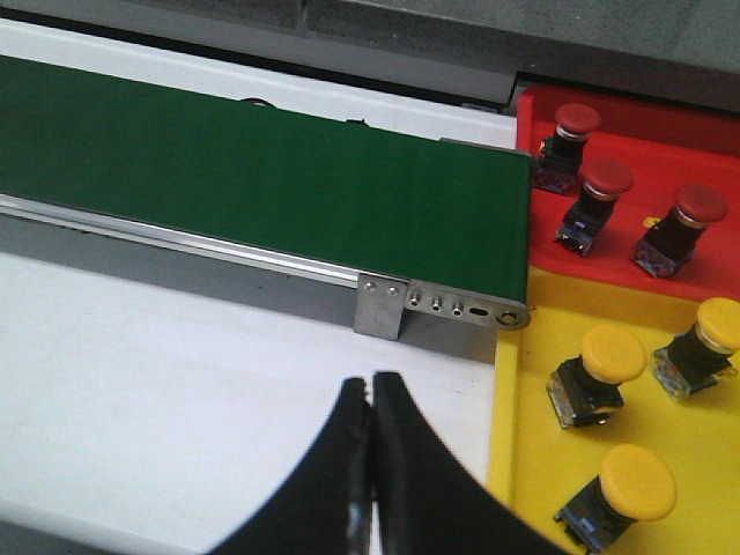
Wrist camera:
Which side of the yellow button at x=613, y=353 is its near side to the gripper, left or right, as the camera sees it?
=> left
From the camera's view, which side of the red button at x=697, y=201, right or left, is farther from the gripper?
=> right
